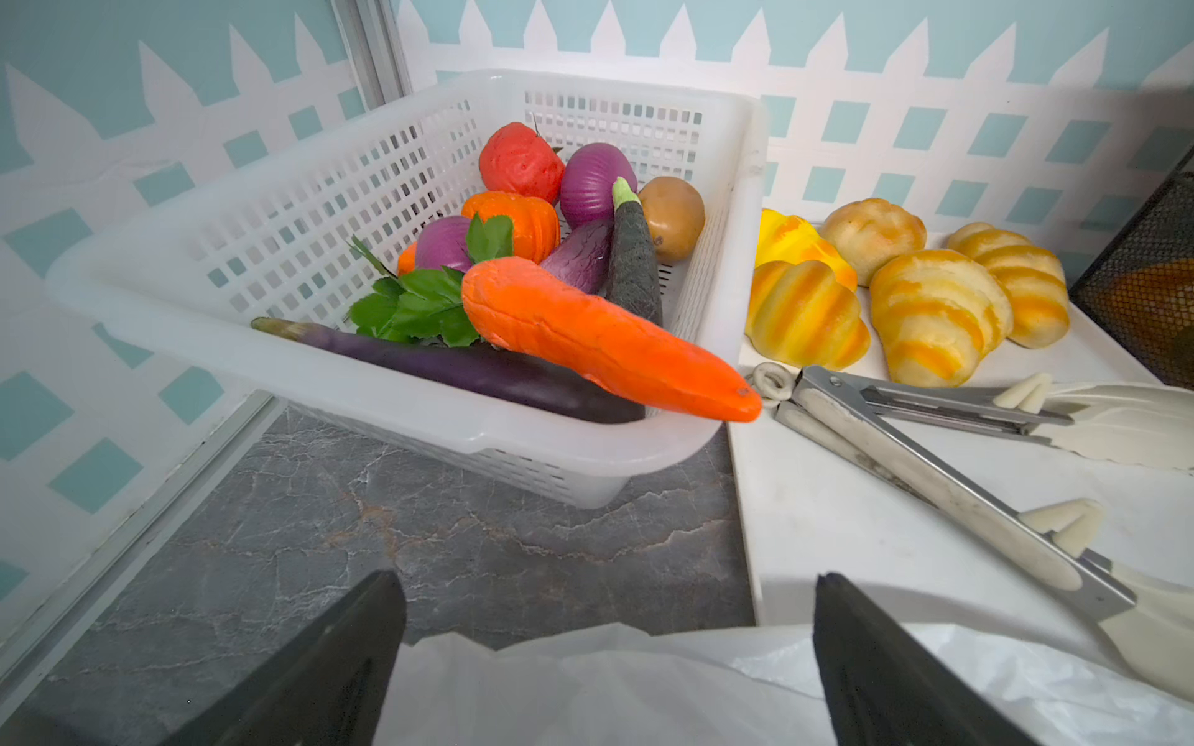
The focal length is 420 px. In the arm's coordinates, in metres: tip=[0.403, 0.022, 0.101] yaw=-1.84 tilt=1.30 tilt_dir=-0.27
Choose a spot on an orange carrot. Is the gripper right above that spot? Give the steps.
Orange carrot: pixel (532, 314)
Spot straight below the gripper: (594, 699)
Error right in the picture ≈ -0.024 m
Error up in the picture ≈ 0.085 m
Picture right, in the arm's axes = (cos(yaw), sin(yaw)) = (cos(-1.84), sin(-1.84)) = (-0.266, -0.964)
Picture up, in the arm's axes = (-sin(yaw), cos(yaw)) = (0.964, -0.266)
Move = error right × picture right + error up × picture up = -0.024 × (-0.266, -0.964) + 0.085 × (0.964, -0.266) = (0.088, 0.001) m
New position = tip + move = (0.403, 0.022) + (0.088, 0.001) = (0.491, 0.023) m
Length of the move = √(0.088² + 0.001²) = 0.088 m
Lined up (within 0.02 m)? 0.088 ≥ 0.02, so no
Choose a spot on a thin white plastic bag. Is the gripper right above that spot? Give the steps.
Thin white plastic bag: pixel (1034, 679)
Spot straight below the gripper: (594, 699)
Error right in the picture ≈ 0.148 m
Error up in the picture ≈ -0.001 m
Picture right, in the arm's axes = (cos(yaw), sin(yaw)) = (cos(-1.84), sin(-1.84)) = (-0.266, -0.964)
Picture up, in the arm's axes = (-sin(yaw), cos(yaw)) = (0.964, -0.266)
Move = error right × picture right + error up × picture up = 0.148 × (-0.266, -0.964) + (-0.001) × (0.964, -0.266) = (-0.040, -0.142) m
New position = tip + move = (0.403, 0.022) + (-0.040, -0.142) = (0.363, -0.120) m
Length of the move = √((-0.040)² + (-0.142)²) = 0.148 m
Lined up (within 0.02 m)? 0.148 ≥ 0.02, so no
